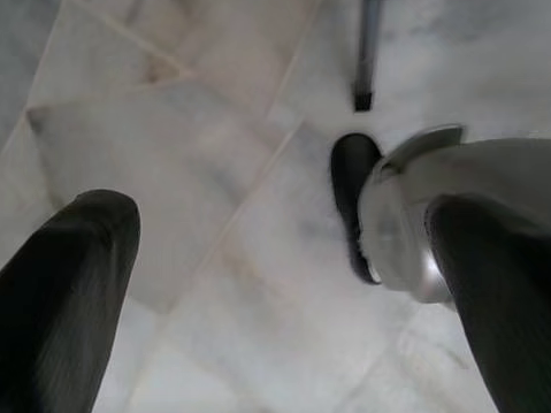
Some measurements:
In this image, the depth of the point at (270, 212) is roughly 621 millimeters.
The point at (270, 212) and the point at (48, 140) sit about 322 millimeters from each other.
The point at (437, 111) has a depth from the camera of 590 millimeters.
From the look of it, the point at (161, 204) is 627 millimeters from the camera.
